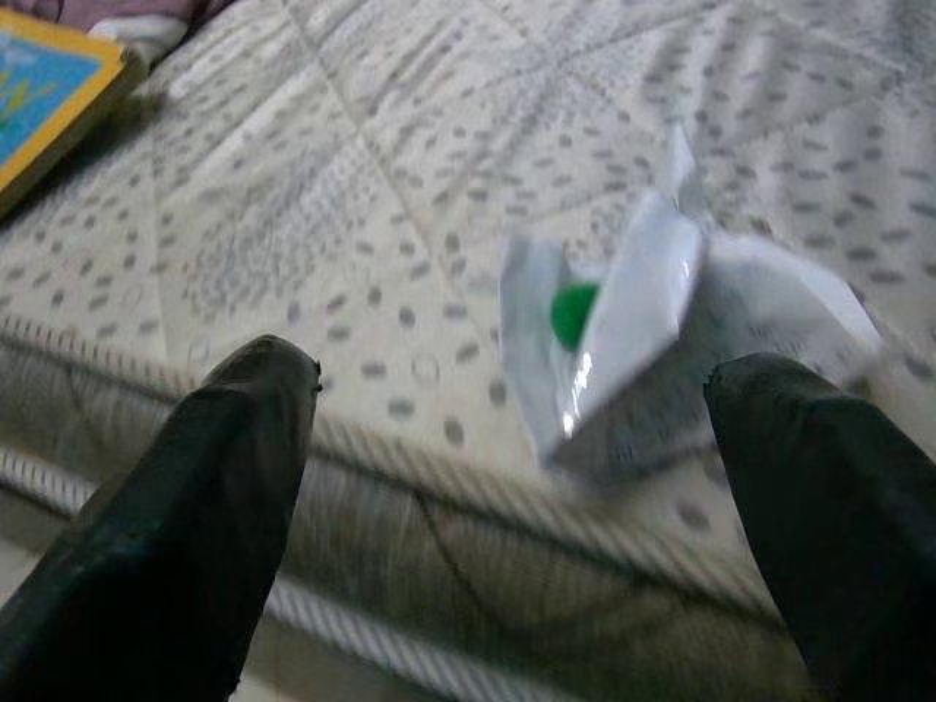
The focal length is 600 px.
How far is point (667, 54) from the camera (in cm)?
27.9
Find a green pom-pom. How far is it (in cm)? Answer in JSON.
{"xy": [574, 300], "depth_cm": 17.3}
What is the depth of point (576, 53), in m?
0.29
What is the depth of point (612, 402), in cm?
13.7
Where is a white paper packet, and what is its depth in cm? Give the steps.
Location: (696, 296)
Opposite edges: (523, 416), (778, 247)
Apparent size = sqrt((778 - 523)^2 + (416 - 247)^2) = 306 px
Actual size: about 7.6 cm
Distance from the camera = focal length * actual size / apparent size = 600 * 7.6 / 306 = 14.9 cm
